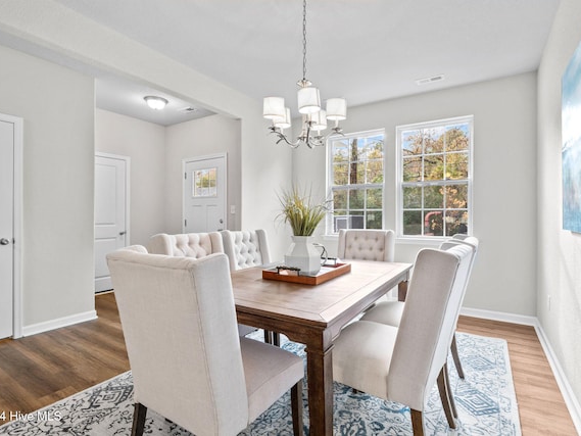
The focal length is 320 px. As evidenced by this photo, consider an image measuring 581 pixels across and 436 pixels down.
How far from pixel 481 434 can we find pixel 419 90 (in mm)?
3543

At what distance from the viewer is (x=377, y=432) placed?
1672mm

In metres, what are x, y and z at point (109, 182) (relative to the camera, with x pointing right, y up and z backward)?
(-2.72, 0.54, -4.83)

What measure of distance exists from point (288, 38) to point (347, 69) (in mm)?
841

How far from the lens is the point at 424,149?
13.2 ft

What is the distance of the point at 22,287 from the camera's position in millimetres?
3086

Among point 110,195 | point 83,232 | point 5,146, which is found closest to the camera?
point 5,146

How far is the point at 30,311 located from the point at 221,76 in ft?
10.2

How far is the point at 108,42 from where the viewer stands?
2689mm

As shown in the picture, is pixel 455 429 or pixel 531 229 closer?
pixel 455 429

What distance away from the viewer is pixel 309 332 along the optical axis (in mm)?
1301

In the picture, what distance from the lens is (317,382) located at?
1.32 meters

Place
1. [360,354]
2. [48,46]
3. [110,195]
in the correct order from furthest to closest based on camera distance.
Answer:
[110,195] > [48,46] > [360,354]

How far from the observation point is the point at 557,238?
2.36 meters

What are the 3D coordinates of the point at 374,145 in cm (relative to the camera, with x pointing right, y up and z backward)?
(116, 100, -437)

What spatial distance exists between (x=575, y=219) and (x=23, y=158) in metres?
4.42

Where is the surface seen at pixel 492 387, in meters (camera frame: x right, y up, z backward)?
(1.35, -1.13, -2.09)

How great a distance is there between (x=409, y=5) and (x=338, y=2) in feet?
1.74

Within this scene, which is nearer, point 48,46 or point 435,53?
point 48,46

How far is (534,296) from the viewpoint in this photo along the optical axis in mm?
3348

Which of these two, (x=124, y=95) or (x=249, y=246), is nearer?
(x=249, y=246)

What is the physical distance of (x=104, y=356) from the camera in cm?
262

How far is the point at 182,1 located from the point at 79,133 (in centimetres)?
202
